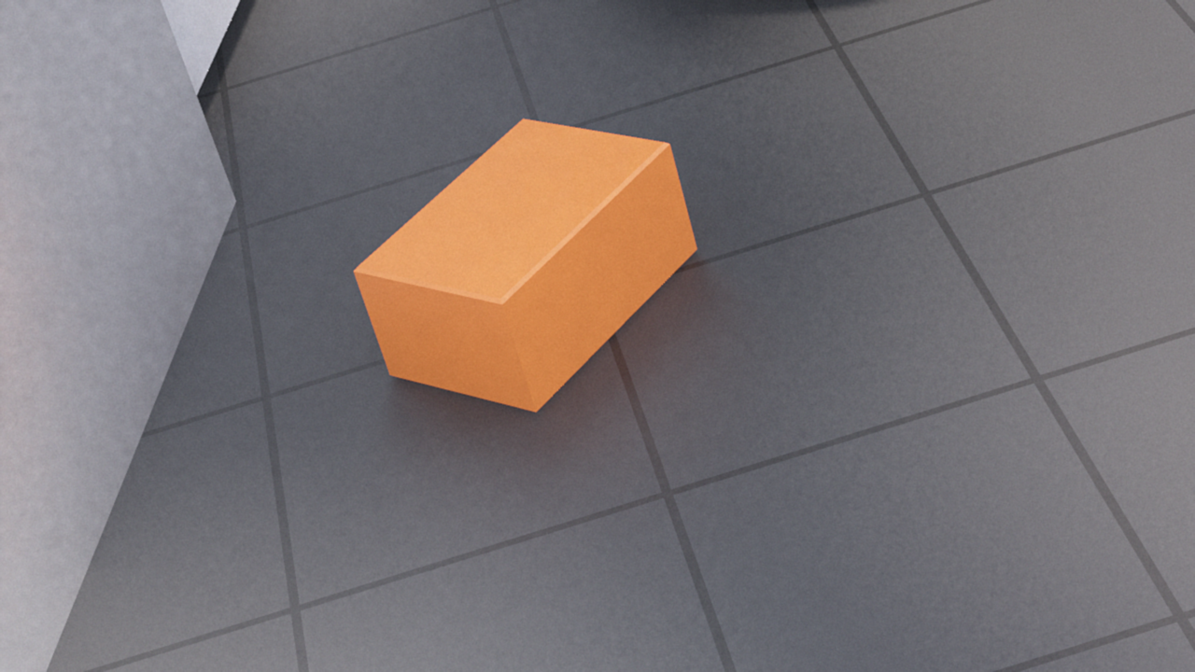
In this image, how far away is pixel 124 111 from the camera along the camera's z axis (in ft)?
1.444

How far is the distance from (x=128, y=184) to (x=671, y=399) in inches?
4.10

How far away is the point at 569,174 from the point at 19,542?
10.7cm

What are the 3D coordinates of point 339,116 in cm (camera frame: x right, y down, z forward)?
(-5.1, -4.3, 50.5)

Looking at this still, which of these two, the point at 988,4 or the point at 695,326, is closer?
the point at 695,326

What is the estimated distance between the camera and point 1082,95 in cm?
44.6

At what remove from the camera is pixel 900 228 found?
1.398ft

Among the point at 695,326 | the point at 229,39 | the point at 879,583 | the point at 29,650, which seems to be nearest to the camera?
the point at 879,583

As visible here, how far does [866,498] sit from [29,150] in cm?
14.1

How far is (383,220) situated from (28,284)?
8.9cm

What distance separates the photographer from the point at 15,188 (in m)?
0.395

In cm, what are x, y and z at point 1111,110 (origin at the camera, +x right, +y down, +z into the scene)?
(8.8, -3.8, 44.0)

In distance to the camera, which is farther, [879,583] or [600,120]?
[600,120]

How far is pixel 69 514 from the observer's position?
0.399 meters

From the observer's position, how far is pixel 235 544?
15.69 inches

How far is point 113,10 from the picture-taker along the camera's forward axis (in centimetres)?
44.1

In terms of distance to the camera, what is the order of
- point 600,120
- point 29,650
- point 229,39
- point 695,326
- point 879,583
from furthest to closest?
point 229,39, point 600,120, point 695,326, point 29,650, point 879,583

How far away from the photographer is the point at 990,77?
45.9 cm

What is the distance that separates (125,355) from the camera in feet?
1.402

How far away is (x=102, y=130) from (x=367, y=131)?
78 mm

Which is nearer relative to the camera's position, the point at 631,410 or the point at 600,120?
the point at 631,410

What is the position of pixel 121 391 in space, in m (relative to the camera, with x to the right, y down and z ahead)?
(-0.078, 0.009, 0.424)
